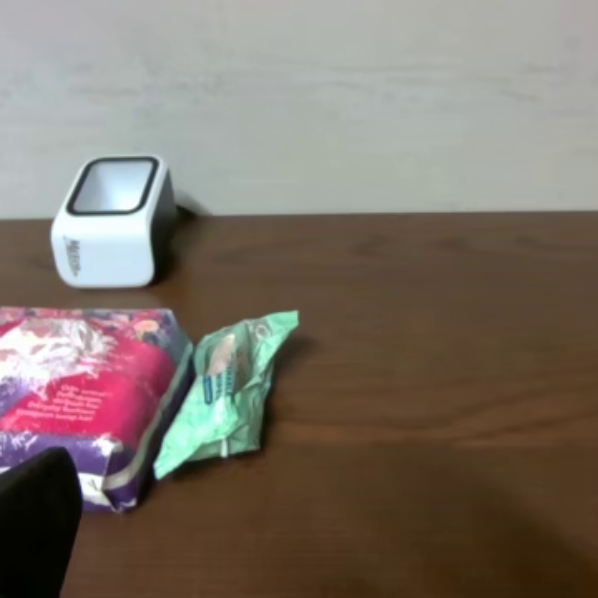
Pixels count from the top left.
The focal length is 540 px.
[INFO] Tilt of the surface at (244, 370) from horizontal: 46°
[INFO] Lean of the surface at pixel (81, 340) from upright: 85°
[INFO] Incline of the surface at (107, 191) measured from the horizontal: 23°
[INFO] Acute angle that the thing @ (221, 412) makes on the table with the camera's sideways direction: 74°
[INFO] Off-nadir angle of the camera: 58°
